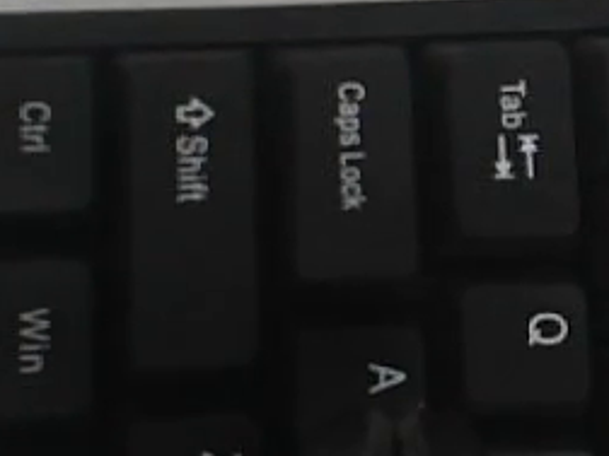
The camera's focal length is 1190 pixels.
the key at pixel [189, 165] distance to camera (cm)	13.7
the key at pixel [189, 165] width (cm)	1.5
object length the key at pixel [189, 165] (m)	0.037
